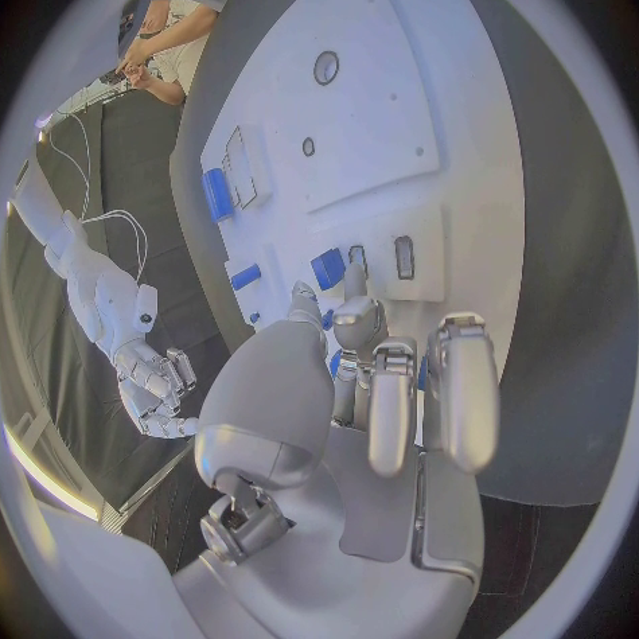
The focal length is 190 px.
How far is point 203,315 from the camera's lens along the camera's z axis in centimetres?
101.5

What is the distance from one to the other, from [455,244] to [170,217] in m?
1.213

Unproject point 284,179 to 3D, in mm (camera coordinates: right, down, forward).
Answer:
(-33, -107, 152)

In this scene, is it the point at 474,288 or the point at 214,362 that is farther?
the point at 214,362

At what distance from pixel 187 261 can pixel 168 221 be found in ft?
0.729

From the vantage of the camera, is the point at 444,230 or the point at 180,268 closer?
the point at 444,230

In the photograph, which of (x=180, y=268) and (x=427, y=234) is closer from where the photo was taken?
(x=427, y=234)

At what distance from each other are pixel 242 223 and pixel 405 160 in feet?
0.717

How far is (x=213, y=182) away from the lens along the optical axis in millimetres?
198

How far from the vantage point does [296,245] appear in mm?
178

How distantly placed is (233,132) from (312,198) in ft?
0.384

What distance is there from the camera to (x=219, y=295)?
458mm

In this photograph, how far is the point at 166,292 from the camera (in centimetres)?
80.5

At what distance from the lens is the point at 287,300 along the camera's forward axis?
9.08 inches

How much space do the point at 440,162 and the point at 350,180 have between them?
0.060m

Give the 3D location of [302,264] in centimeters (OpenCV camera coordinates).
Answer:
(-1.8, -4.6, 18.5)

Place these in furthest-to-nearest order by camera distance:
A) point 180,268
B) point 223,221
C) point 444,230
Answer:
point 180,268 → point 223,221 → point 444,230

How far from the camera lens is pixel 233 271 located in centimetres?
28.6

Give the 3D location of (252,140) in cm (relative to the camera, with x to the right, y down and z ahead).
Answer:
(-6.8, -14.5, 14.3)

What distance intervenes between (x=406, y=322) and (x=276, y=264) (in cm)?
15.6

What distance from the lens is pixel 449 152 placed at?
70 mm

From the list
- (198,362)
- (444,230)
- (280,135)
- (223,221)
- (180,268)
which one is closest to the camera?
(444,230)

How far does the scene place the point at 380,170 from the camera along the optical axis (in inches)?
3.74
